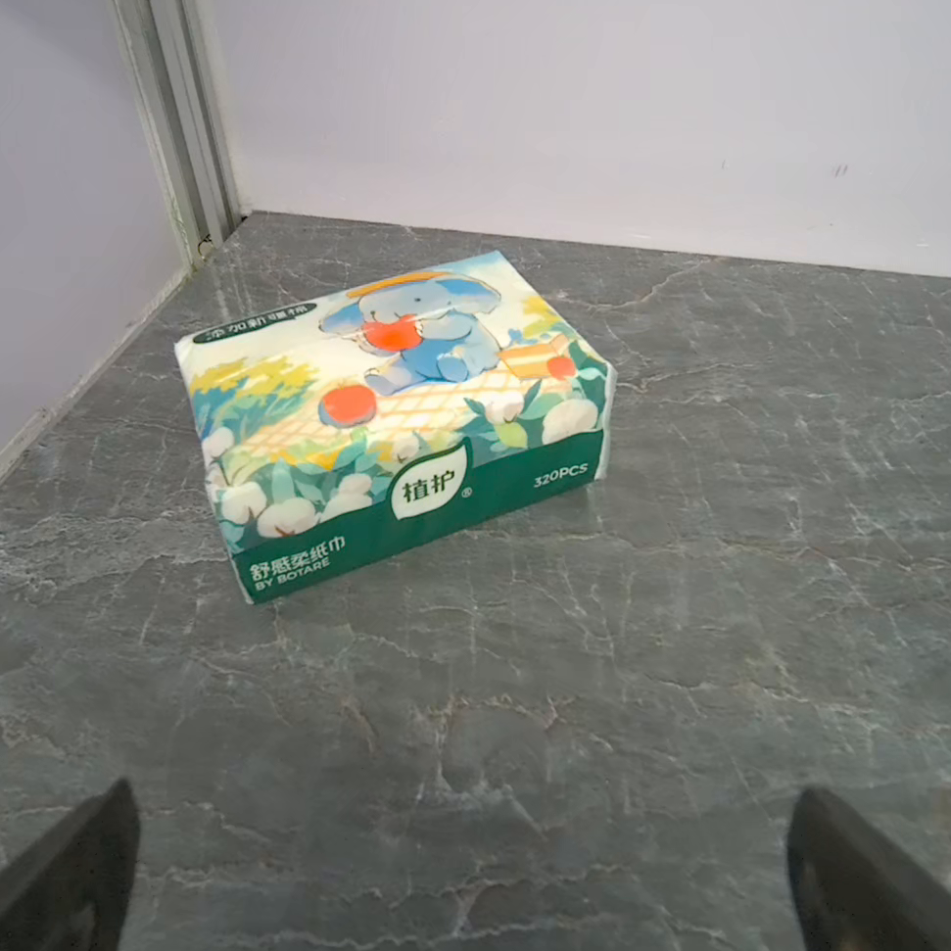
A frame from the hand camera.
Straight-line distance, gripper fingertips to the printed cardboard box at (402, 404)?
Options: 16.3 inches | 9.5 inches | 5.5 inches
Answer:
5.5 inches
